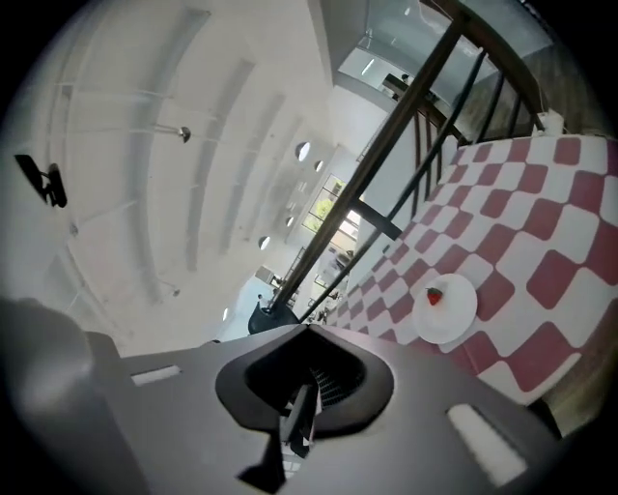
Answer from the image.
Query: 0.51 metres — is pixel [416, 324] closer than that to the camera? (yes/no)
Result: yes
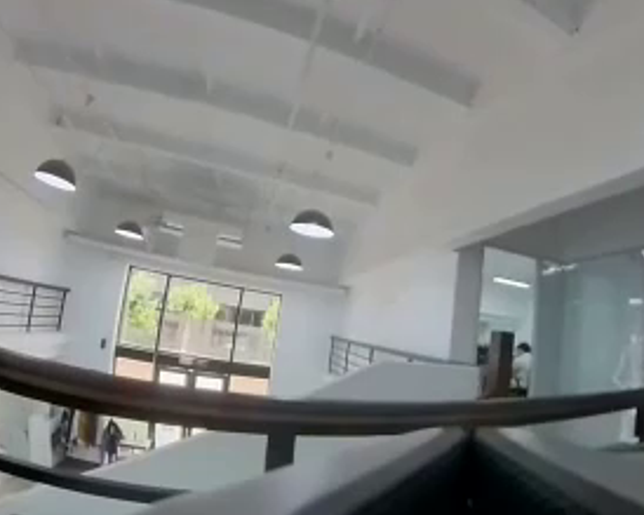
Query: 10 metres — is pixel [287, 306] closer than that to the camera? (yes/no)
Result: yes
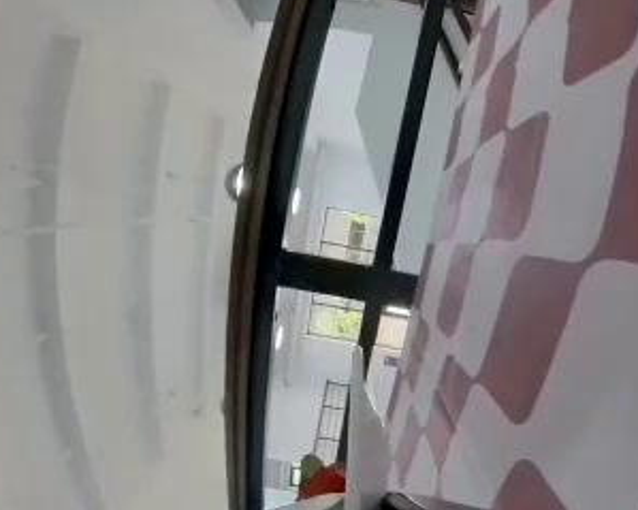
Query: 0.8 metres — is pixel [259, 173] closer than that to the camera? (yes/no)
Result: yes
